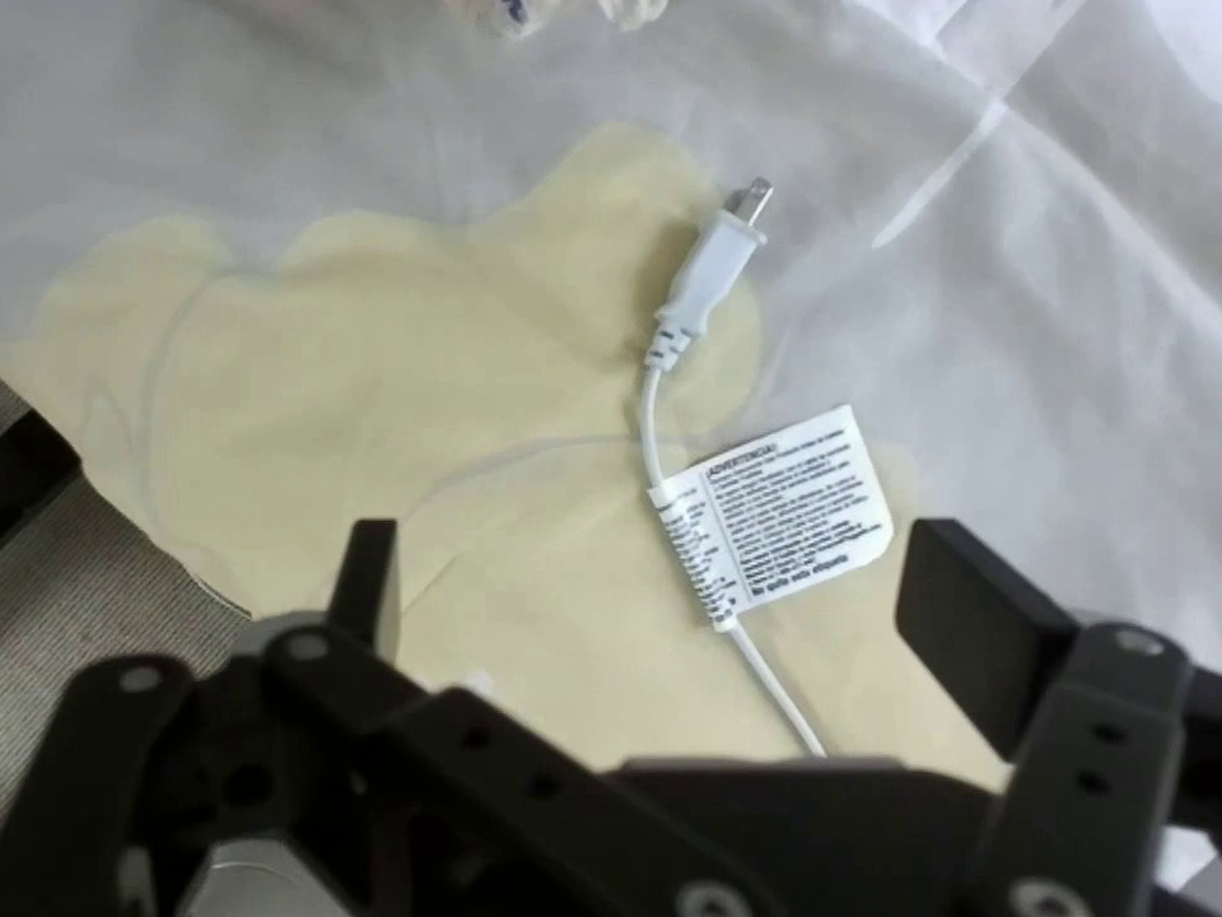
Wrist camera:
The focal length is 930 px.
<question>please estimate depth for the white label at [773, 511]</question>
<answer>30.8 centimeters</answer>
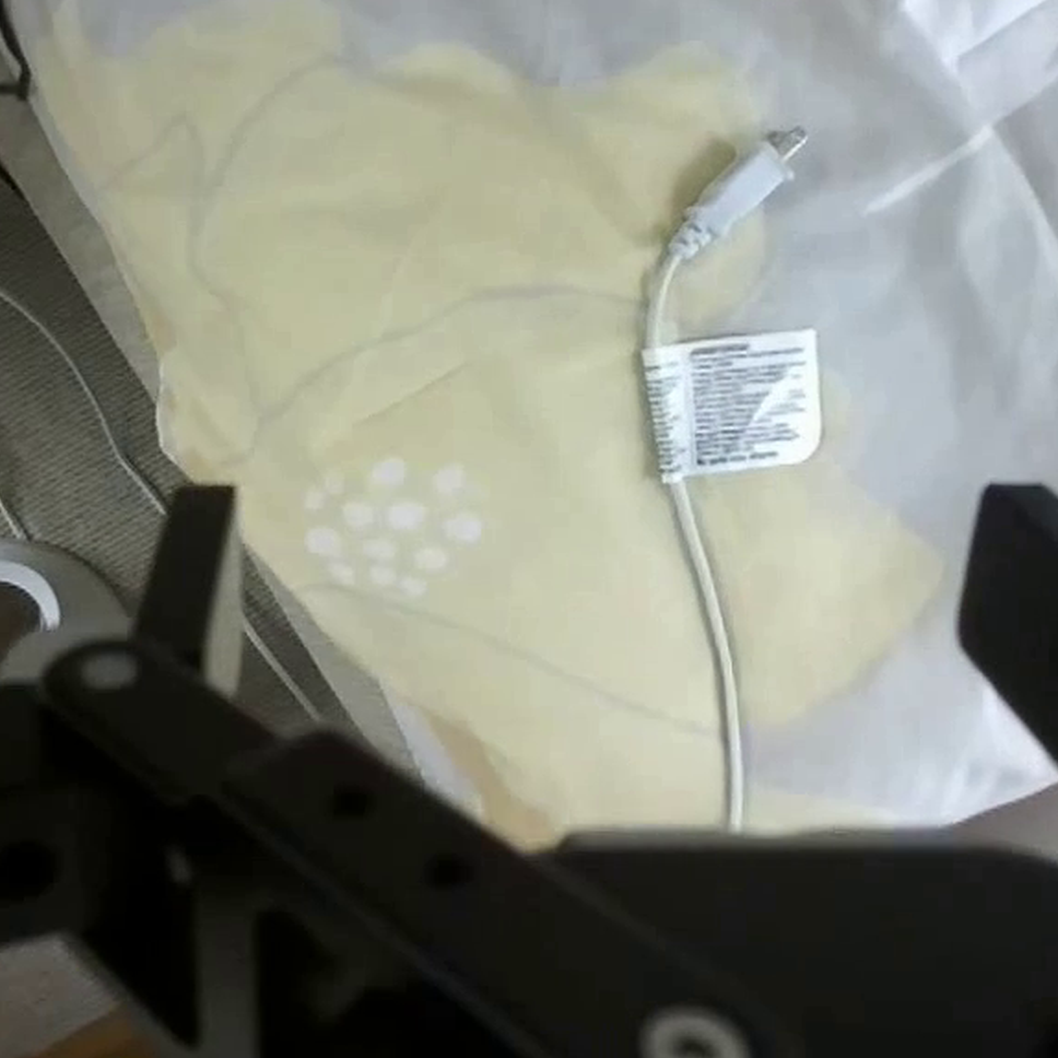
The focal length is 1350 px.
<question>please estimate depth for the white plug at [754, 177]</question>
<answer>50.8 centimeters</answer>
